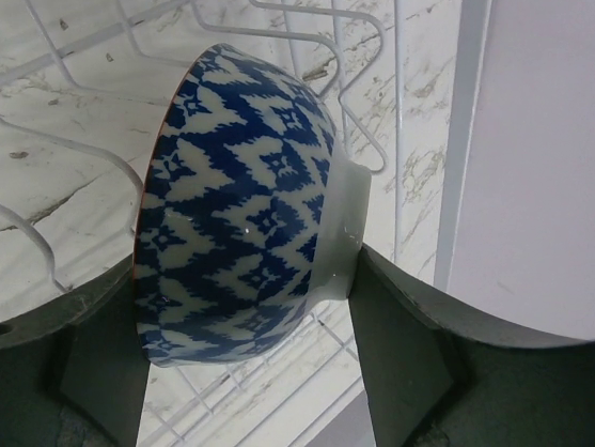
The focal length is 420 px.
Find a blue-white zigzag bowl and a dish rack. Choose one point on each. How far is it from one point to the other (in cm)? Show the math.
Blue-white zigzag bowl: at (239, 222), depth ≈ 10.4 cm
Dish rack: at (47, 62), depth ≈ 17.4 cm
Gap across the image ≈ 10.4 cm
Depth gap = 17.4 - 10.4 = 7.0 cm
Total distance = √(gap across the image² + depth gap²) = √(10.4² + 7.0²) = 12.5 cm
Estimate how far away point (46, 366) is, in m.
0.066
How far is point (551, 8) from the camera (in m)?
0.333
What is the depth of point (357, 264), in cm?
12.9
